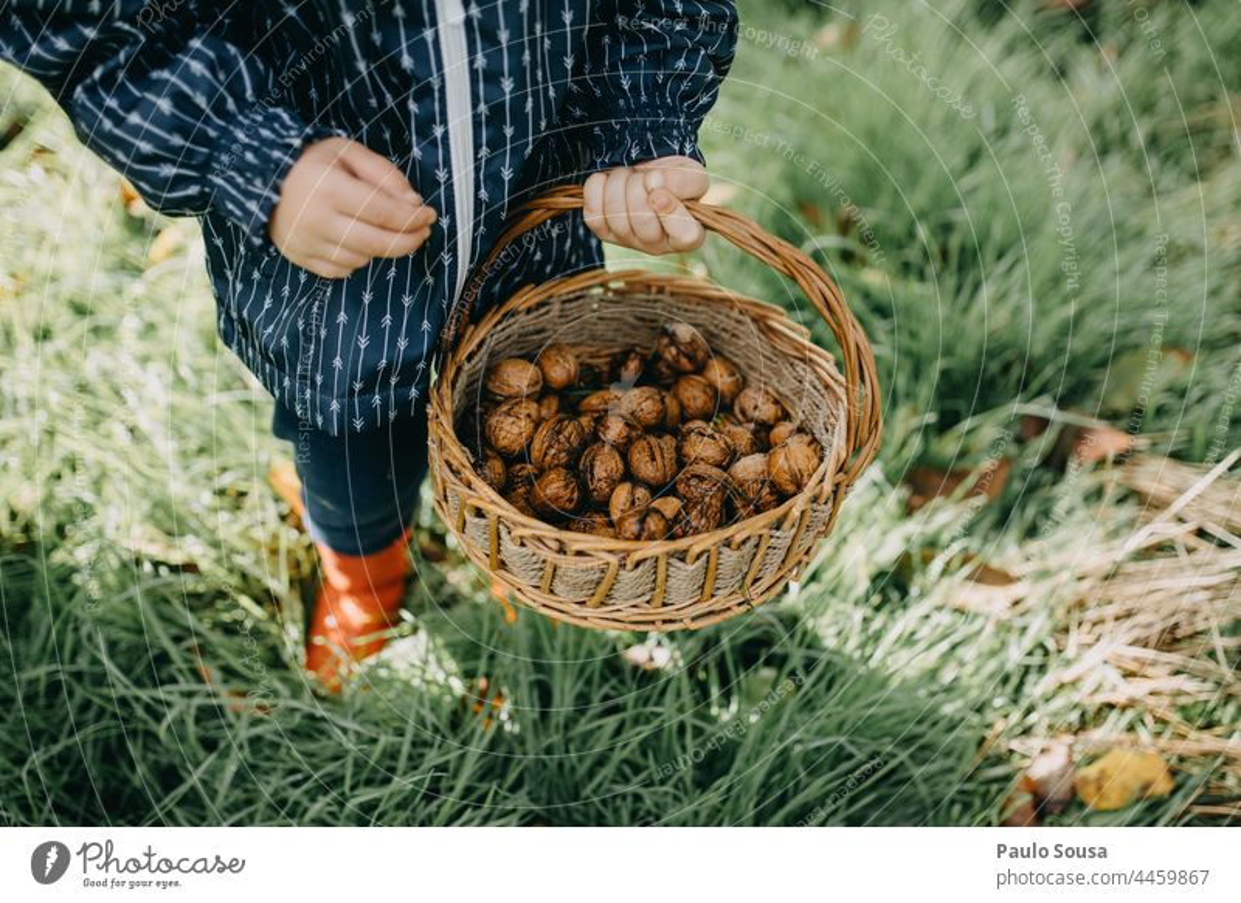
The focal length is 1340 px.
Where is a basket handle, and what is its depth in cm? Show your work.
Location: (757, 250)
Edges: (509, 219), (872, 359)
Span in the image = √((872 − 509)² + (359 − 219)²) = 389 px
Actual span ≈ 22.5 cm
Distance from the camera = focal length × actual span / span in the image = 1340 × 22.5 / 389 = 77.5 cm
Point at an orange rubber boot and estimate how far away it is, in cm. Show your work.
Location: (354, 608)
Edges: (320, 680), (407, 532)
Span in the image = √((407 − 320)² + (680 − 532)²) = 172 px
Actual span ≈ 12.7 cm
Distance from the camera = focal length × actual span / span in the image = 1340 × 12.7 / 172 = 98.9 cm
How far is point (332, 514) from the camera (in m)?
0.929
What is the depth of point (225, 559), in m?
1.017
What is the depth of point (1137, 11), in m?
1.334
